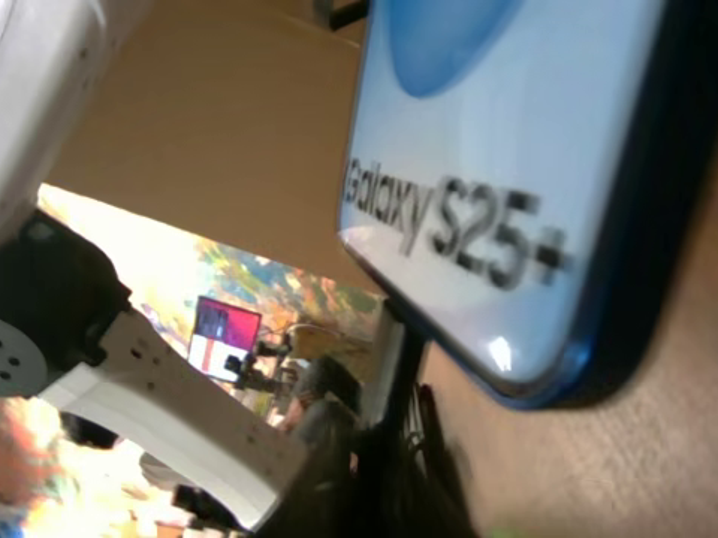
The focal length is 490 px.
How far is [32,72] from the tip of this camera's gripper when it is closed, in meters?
0.222

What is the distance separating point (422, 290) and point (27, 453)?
3.526m

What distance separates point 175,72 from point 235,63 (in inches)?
3.71

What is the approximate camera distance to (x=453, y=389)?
52.5 cm

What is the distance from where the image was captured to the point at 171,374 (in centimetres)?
33.5

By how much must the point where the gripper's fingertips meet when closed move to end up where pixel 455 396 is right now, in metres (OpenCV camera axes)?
(0.101, 0.102, 0.421)

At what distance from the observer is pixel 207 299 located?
2.160 meters

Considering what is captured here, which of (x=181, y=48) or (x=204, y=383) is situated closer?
(x=204, y=383)

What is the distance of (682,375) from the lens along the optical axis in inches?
10.10

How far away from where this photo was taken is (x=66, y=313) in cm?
28.7

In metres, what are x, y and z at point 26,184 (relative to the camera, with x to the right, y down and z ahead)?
(-0.172, -0.044, 0.251)

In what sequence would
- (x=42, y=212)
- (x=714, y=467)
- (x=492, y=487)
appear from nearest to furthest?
(x=714, y=467)
(x=42, y=212)
(x=492, y=487)

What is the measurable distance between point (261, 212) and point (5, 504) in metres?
3.208

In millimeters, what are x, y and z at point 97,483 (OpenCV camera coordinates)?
(-1551, 1278, 2899)

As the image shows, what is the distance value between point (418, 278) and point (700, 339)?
25.9cm

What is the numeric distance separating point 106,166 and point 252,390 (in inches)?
55.49

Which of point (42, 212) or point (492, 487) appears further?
point (492, 487)

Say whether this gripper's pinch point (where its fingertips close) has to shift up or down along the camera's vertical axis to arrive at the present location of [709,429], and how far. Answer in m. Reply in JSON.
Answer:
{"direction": "down", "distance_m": 0.045}

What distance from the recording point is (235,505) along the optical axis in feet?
1.201

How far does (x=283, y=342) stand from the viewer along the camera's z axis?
216.2cm

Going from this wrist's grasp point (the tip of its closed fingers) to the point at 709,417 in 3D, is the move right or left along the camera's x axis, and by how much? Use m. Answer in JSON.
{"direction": "right", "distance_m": 0.172}

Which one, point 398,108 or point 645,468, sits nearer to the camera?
point 398,108

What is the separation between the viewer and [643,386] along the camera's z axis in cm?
28.0

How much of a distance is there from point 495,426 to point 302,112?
57.8 cm

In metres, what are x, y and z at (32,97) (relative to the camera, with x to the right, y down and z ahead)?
(-0.146, -0.077, 0.218)

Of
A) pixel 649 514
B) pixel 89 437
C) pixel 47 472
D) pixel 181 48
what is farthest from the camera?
pixel 47 472

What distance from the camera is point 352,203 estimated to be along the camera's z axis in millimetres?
95
